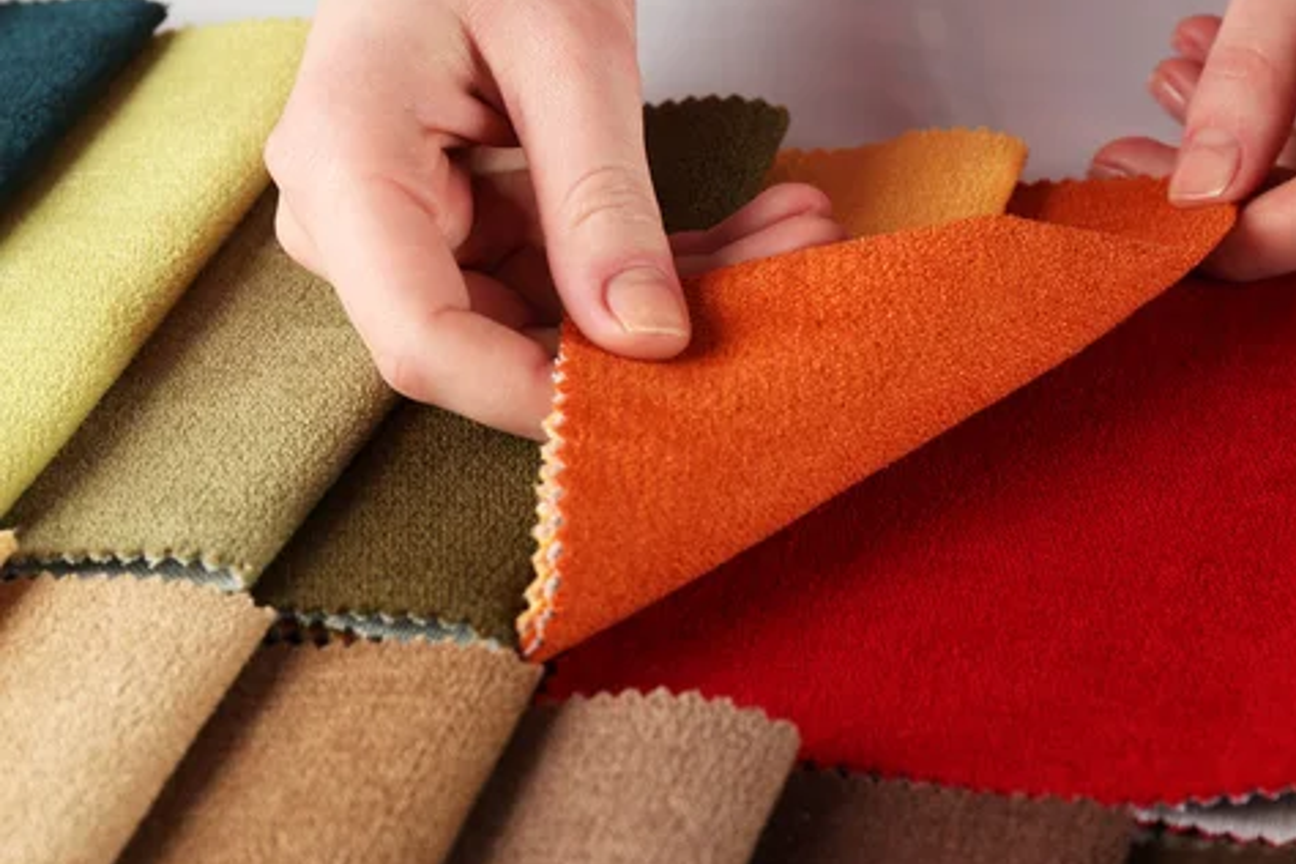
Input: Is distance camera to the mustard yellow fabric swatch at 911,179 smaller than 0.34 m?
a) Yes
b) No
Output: b
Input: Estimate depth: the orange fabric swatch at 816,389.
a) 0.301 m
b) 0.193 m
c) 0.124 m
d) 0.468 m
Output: d
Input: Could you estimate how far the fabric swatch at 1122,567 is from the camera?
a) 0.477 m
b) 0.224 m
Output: a
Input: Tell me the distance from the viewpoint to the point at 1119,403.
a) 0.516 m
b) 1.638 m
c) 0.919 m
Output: a
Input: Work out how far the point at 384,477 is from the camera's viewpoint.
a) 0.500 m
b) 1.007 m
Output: a
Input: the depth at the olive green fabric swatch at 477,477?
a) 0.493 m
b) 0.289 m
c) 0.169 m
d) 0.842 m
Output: a
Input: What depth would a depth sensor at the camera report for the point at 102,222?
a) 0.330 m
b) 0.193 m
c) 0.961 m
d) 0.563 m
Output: d
